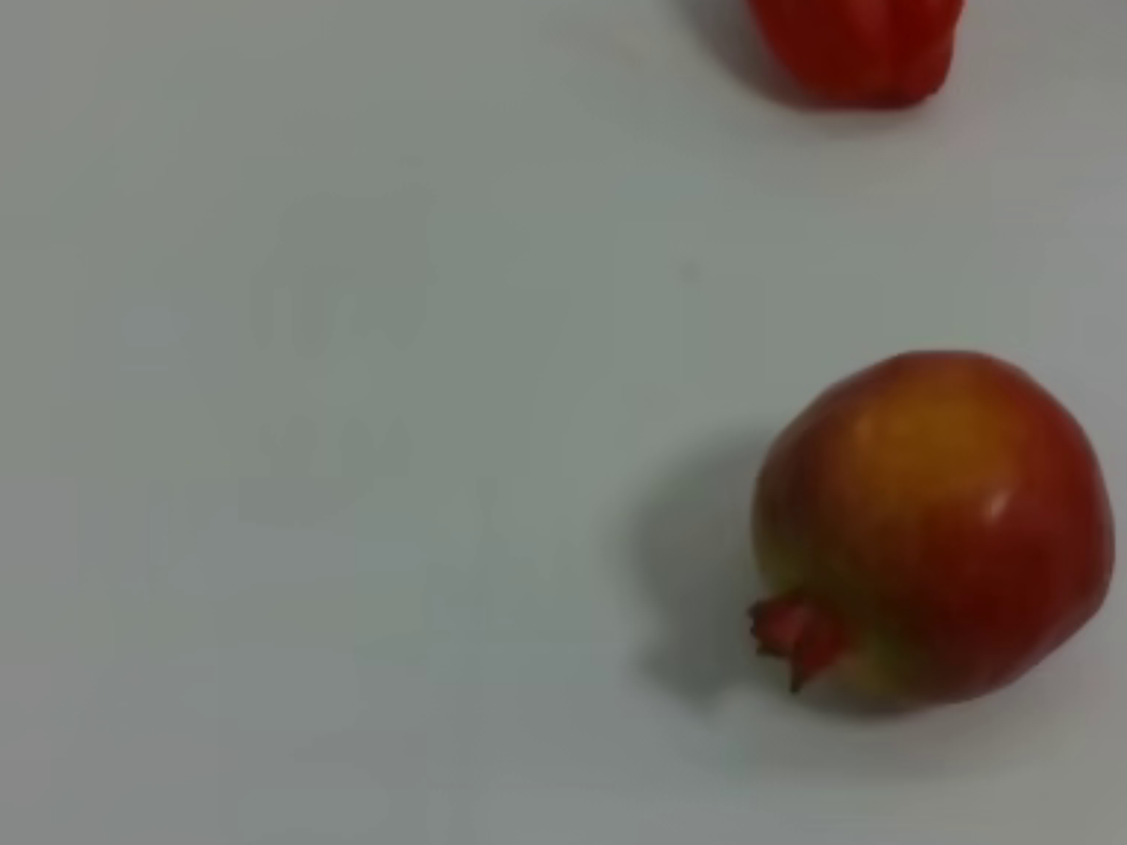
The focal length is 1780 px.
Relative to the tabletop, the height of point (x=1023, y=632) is 42 mm.
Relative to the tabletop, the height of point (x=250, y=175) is 0 mm.
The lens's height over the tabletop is 369 mm.
